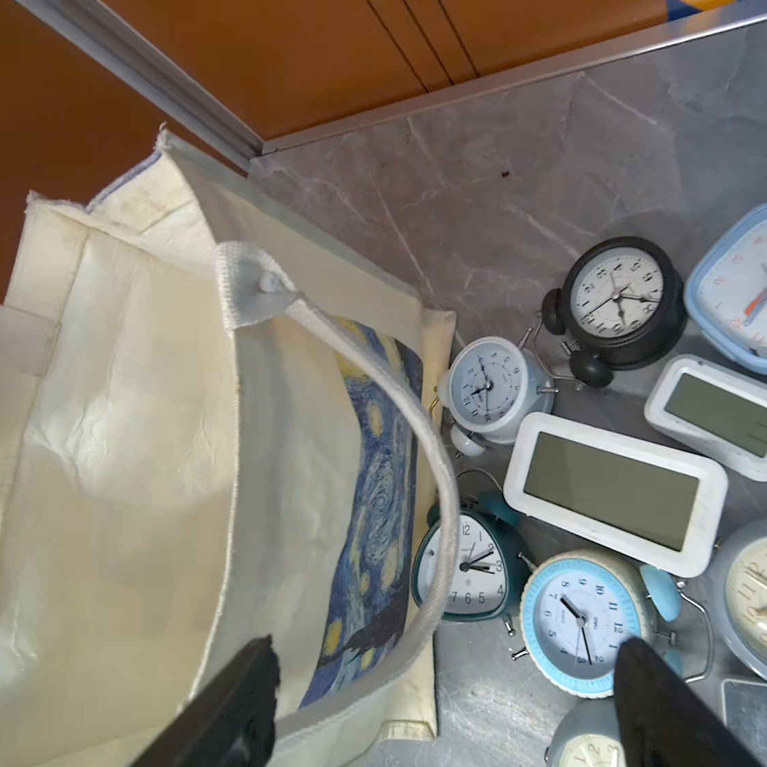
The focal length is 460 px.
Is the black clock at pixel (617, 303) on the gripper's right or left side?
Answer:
right
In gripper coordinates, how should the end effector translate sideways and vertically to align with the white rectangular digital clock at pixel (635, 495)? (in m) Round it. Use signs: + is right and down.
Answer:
(0.12, 0.10)
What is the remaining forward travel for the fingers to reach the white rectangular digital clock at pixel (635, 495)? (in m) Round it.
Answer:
0.19
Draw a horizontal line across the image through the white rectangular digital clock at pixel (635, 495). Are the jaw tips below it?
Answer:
yes
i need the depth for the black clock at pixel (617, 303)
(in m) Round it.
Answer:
0.35
